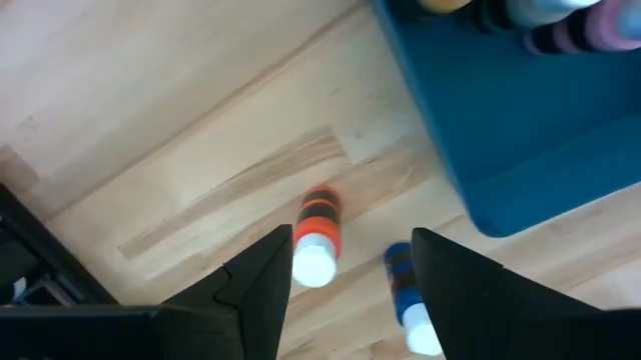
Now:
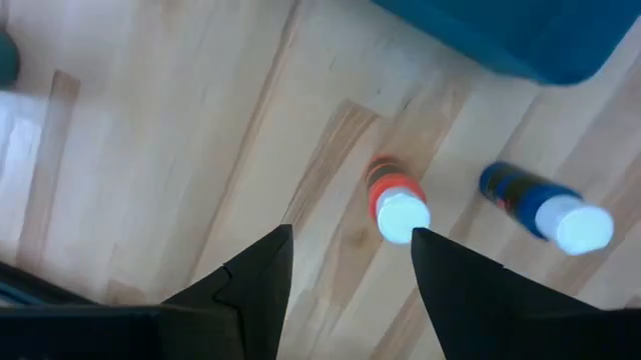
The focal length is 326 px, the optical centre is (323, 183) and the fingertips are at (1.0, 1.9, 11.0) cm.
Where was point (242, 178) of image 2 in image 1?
[200, 133]
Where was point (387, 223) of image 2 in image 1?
[299, 266]
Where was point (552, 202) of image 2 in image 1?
[420, 308]
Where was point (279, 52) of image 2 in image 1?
[299, 51]
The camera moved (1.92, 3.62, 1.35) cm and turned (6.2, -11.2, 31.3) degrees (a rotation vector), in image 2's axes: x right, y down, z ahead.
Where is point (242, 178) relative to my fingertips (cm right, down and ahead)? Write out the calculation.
In image 1: (200, 133)
Lens distortion: small
With the camera's turn undone = (200, 133) rotated by (-6.2, 11.2, -31.3) degrees = (268, 219)
Parallax in y = 219 - 178 = 41 px
Pixels from centre = 219 - 183 = 36 px
Depth = (focal length × move down - pixels from centre × move ahead) / parallax = (326 × 3.62 - 36 × 1.35) / 41 = (1180.12 - 48.6) / 41 = 1131.52 / 41 = 27.6 cm
Right of the camera = (x - centre x) × depth / focal length = (242 - 323) × 27.6 / 326 = -6.9 cm
Down from the camera = (y - centre y) × depth / focal length = (178 - 183) × 27.6 / 326 = -0.4 cm
From the fingertips = (right, down, depth) - fingertips = (-6.9, -0.4, 27.6) - (1.0, 1.9, 11.0) = (-7.9, -2.3, 16.6) cm
Between the fingers? no
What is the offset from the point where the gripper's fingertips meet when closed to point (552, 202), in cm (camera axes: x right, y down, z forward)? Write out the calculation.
In image 1: (420, 308)
Lens distortion: small
With the camera's turn undone = (420, 308) rotated by (-6.2, 11.2, -31.3) degrees = (569, 265)
Parallax in y = 265 - 202 = 63 px
Pixels from centre = 265 - 183 = 82 px
Depth = (focal length × move down - pixels from centre × move ahead) / parallax = (326 × 3.62 - 82 × 1.35) / 63 = (1180.12 - 110.7) / 63 = 1069.42 / 63 = 17.0 cm
Right of the camera ≈ 12.1 cm
Down from the camera ≈ 1.0 cm
From the fingertips = (right, down, depth) - fingertips = (12.1, 1.0, 17.0) - (1.0, 1.9, 11.0) = (11.1, -0.9, 6.0) cm
Between the fingers? no
